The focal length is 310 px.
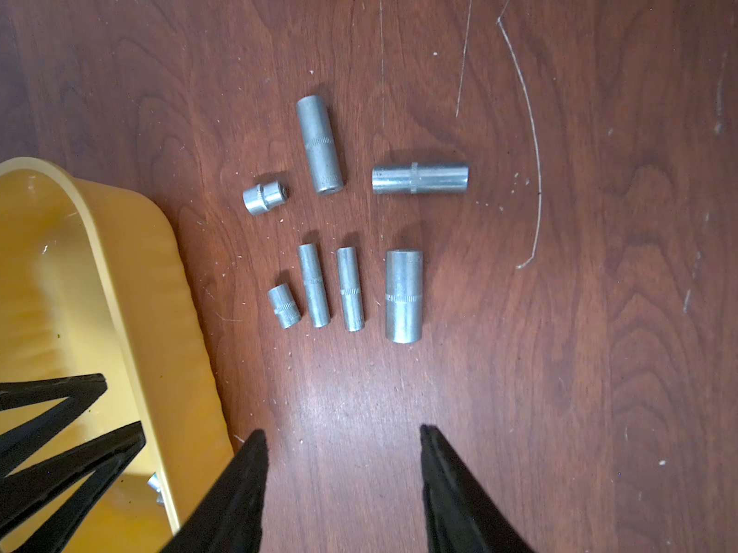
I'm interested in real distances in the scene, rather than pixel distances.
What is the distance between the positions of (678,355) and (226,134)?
26.5 centimetres

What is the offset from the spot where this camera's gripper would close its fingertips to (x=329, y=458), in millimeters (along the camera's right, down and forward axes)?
(-21, 61, 107)

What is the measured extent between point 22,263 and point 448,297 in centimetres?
31.0

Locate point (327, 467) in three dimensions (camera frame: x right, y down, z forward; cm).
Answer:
(-2.8, 11.6, 20.4)

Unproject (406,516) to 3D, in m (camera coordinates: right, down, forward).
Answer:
(0.023, 0.139, 0.196)

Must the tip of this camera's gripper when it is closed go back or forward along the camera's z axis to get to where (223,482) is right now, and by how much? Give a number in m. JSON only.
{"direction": "back", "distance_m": 0.025}

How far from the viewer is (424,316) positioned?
178mm

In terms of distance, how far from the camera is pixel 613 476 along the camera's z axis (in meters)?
0.168

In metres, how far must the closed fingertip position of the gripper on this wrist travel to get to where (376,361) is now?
0.092

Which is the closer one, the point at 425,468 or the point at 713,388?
the point at 425,468

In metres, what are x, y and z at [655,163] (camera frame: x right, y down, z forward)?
(0.127, -0.047, 0.146)

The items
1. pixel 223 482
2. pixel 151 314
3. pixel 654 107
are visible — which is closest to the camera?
pixel 223 482

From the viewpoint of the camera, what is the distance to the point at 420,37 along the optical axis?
15.9 cm

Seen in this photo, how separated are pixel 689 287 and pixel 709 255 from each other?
1.5 cm

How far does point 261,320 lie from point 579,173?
19.1 centimetres

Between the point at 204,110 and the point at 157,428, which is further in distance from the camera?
the point at 204,110

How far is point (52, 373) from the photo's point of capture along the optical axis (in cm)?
23.4

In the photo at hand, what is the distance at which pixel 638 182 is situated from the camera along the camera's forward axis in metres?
0.149

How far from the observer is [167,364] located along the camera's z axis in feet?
0.561

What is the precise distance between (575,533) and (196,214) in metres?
0.284

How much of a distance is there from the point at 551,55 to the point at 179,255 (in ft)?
0.785

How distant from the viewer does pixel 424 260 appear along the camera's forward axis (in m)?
0.174

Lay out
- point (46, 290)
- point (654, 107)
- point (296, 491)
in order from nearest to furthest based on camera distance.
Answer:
1. point (654, 107)
2. point (296, 491)
3. point (46, 290)

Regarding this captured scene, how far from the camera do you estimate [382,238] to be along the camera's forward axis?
17.7 centimetres

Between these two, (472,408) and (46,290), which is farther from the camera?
(46,290)

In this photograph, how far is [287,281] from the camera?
19.4cm

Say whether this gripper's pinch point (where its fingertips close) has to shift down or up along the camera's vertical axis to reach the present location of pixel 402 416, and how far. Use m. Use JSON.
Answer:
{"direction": "down", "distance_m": 0.028}
